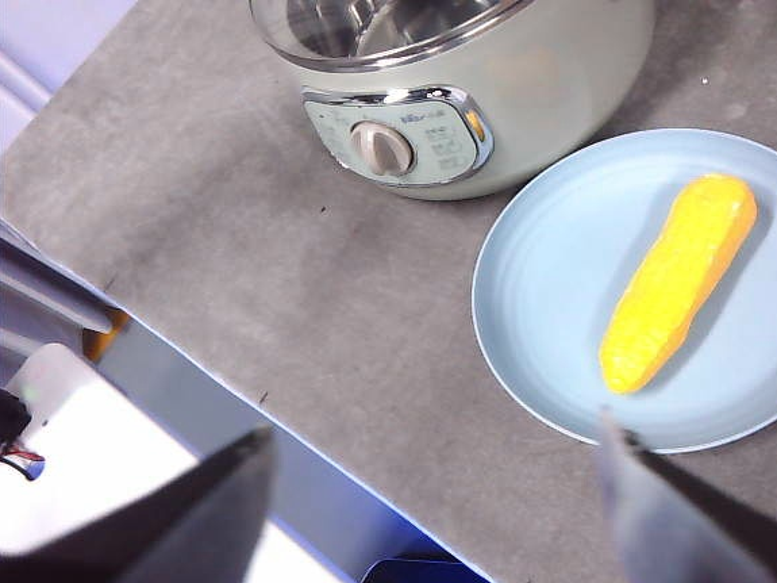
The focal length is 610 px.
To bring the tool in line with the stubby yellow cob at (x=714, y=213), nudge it right.
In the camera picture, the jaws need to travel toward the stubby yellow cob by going up.
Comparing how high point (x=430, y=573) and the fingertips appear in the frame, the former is lower.
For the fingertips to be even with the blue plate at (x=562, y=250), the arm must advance 258 millimeters.
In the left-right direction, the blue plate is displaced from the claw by 78 millimeters right.
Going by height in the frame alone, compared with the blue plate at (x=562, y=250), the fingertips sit lower.
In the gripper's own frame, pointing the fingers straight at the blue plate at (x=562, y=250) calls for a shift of 78 millimeters right and 24 millimeters down.
